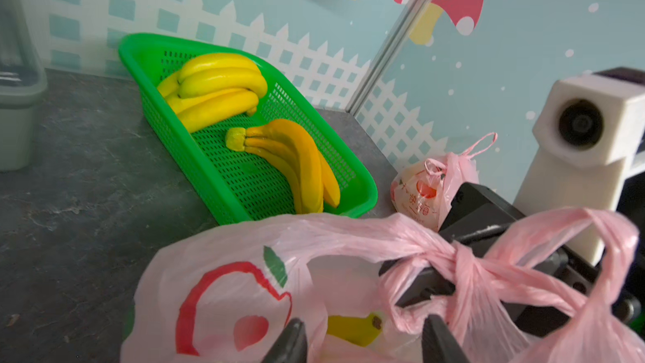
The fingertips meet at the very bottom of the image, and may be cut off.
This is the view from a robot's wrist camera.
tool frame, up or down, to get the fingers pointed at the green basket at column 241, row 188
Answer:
down
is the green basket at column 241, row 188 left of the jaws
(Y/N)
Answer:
Y.
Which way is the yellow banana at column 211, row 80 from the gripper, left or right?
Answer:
left
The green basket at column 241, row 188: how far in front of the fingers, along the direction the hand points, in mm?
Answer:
332
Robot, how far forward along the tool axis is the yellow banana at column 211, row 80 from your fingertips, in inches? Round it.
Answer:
15
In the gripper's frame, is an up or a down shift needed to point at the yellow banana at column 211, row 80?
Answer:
up
